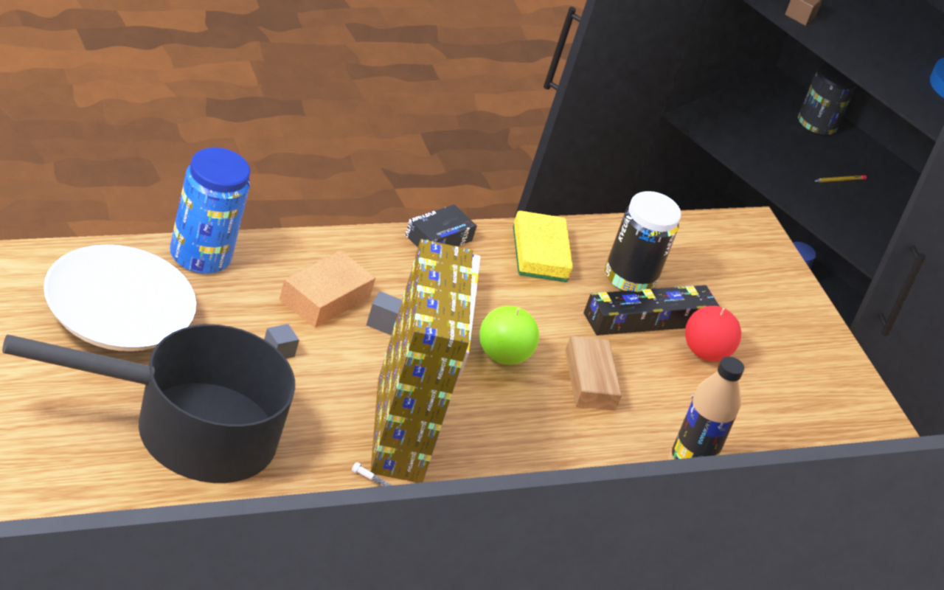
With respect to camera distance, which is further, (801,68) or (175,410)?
(801,68)

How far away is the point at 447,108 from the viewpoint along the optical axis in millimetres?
4612

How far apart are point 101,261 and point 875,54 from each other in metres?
1.521

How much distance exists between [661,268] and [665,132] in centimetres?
106.6

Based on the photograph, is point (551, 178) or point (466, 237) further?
point (551, 178)

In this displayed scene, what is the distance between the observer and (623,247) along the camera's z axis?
10.617ft

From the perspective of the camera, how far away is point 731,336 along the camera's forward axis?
10.397ft

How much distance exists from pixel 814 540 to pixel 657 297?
0.562 m

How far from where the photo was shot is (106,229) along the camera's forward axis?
410.5 centimetres

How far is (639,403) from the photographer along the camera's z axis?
311.0 centimetres

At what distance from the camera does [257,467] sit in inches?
111.67

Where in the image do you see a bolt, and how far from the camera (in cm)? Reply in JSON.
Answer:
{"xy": [369, 475], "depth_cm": 287.8}

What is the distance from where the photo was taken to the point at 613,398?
10.075 feet

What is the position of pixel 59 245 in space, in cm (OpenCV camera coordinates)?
(-51.5, -6.1, 306.3)

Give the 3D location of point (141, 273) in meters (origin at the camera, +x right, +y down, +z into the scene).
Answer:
(-0.408, -0.027, 3.032)

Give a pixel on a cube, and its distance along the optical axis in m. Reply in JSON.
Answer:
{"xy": [282, 339], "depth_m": 2.988}

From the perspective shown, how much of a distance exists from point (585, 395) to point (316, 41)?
177.5cm

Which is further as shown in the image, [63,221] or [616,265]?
[63,221]

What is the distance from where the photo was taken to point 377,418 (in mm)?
2931
